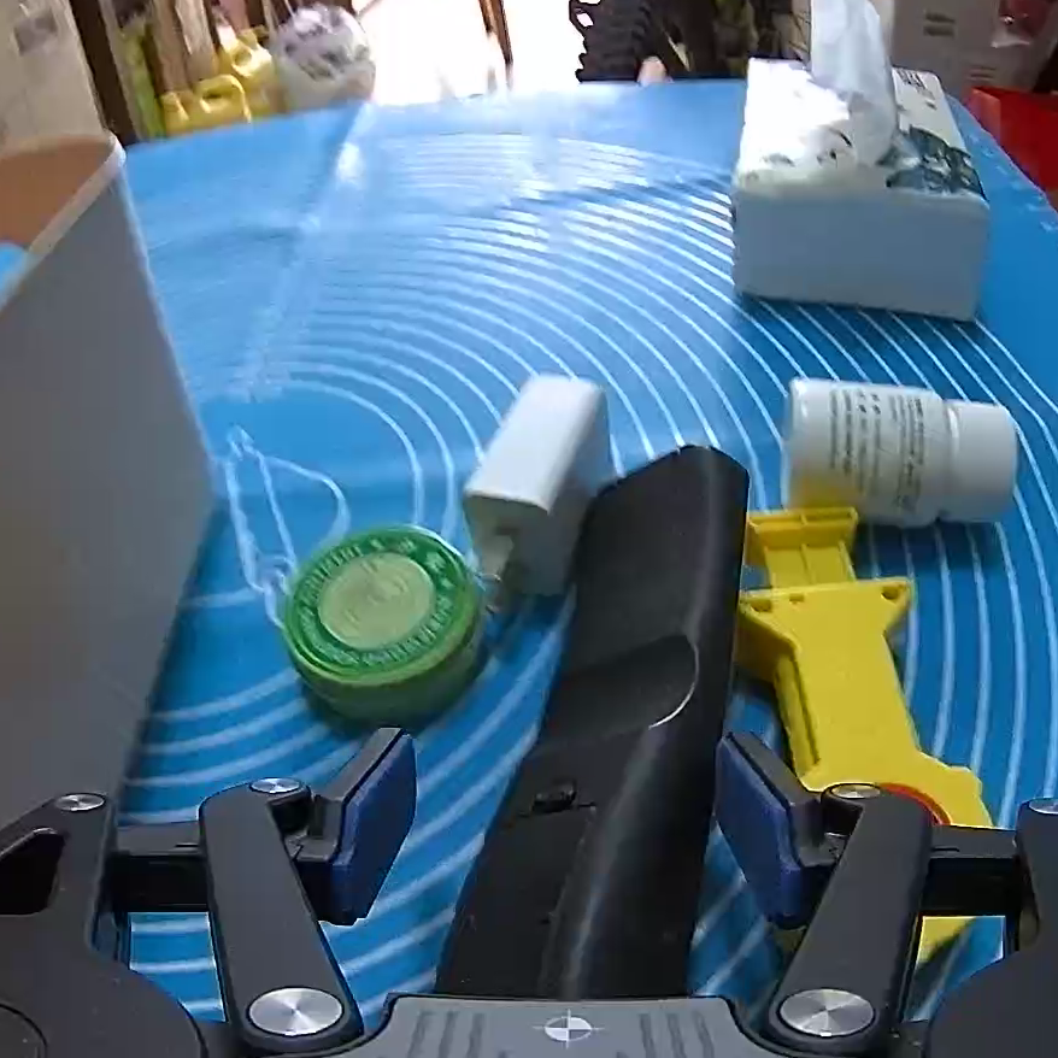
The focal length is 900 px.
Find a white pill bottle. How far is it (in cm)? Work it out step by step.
Position in the image: (904, 450)
Endpoints: (895, 528), (908, 386)
Apparent size = sqrt((908 - 895)^2 + (528 - 386)^2) = 143 px
True size ≈ 3.7 cm
Depth = focal length * true size / apparent size = 900 * 3.7 / 143 = 23.3 cm
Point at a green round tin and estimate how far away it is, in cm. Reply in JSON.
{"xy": [385, 619], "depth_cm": 21.1}
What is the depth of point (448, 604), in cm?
21.3
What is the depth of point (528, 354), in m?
0.307
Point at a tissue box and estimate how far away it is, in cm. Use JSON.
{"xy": [860, 215], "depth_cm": 28.1}
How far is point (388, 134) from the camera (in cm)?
45.4
